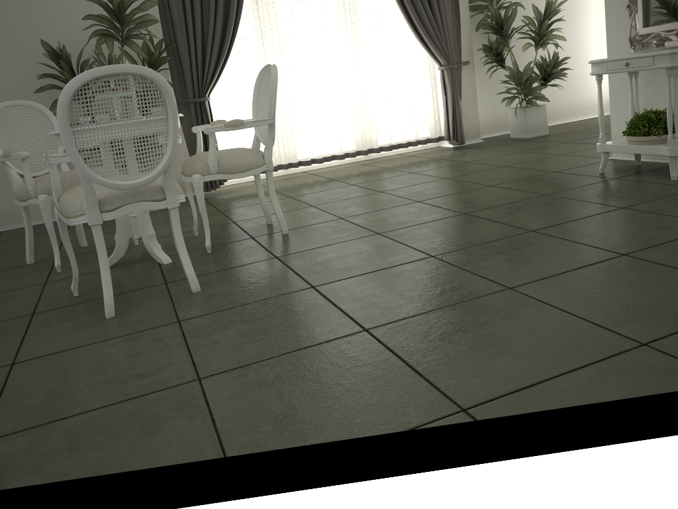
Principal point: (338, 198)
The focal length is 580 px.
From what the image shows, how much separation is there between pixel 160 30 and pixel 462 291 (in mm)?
4485

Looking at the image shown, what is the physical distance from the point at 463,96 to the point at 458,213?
3.69 meters

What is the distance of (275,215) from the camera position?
432 cm

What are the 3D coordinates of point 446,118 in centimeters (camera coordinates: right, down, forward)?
(122, -91, 662)

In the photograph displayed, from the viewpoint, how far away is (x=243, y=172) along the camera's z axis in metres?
3.50

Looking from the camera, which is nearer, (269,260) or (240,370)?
(240,370)

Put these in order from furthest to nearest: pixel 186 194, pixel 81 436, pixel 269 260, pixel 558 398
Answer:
pixel 186 194
pixel 269 260
pixel 81 436
pixel 558 398

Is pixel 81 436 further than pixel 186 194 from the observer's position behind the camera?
No

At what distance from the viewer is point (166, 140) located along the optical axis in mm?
2608

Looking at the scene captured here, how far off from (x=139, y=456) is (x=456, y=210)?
2.60 m

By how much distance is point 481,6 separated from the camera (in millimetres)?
6937

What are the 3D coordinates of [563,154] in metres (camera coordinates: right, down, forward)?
(2.03, -0.40, 5.28)

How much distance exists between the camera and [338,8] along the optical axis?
6234mm

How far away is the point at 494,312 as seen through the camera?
6.75 feet

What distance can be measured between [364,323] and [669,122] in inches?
105

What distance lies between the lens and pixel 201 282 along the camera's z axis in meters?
2.91

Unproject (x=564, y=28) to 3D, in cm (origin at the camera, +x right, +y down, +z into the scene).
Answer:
(298, -226, 773)

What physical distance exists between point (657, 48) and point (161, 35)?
169 inches

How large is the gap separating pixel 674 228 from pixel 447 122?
404 cm

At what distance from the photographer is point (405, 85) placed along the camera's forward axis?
261 inches

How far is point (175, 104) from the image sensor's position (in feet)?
8.45

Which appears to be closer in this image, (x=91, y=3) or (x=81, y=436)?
(x=81, y=436)

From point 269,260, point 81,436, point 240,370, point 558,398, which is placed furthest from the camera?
point 269,260
